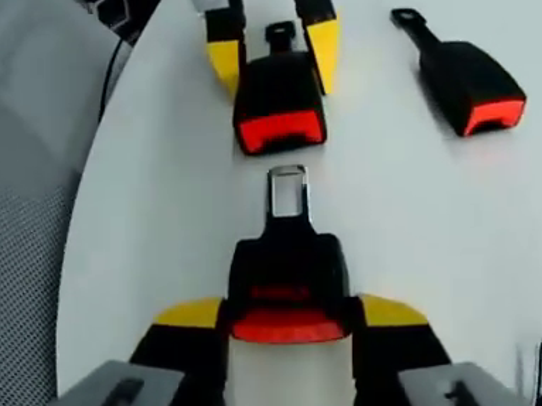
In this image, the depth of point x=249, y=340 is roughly 11.5 cm.
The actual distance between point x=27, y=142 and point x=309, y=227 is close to 23.9 cm.
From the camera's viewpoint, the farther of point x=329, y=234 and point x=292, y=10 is point x=292, y=10.
